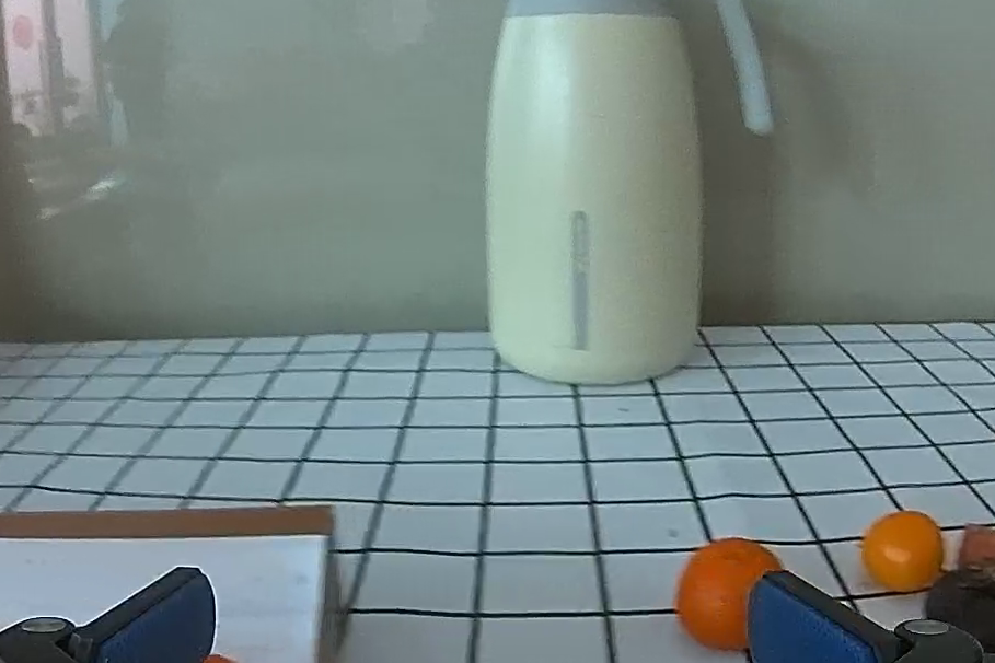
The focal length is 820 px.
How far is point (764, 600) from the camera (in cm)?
12.8
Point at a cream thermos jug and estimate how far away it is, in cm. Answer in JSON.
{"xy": [594, 149], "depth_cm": 43.1}
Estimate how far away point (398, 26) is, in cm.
54.0
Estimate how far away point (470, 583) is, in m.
0.306
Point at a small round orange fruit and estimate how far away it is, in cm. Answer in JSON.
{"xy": [716, 579], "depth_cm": 25.2}
